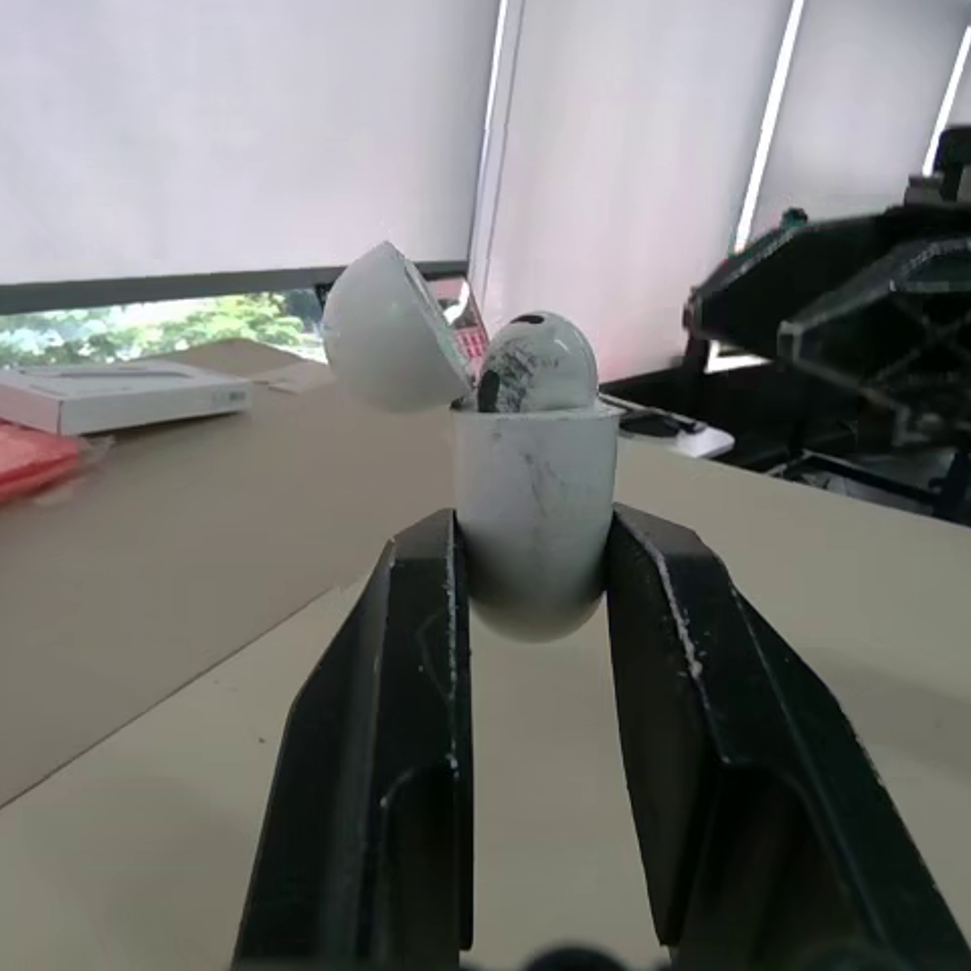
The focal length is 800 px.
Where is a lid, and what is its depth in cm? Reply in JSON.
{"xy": [395, 355], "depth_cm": 9.5}
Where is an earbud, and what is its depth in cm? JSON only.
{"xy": [539, 365], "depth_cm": 9.1}
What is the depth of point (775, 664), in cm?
6.7
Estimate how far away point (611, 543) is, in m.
0.094
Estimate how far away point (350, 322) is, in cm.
9.7
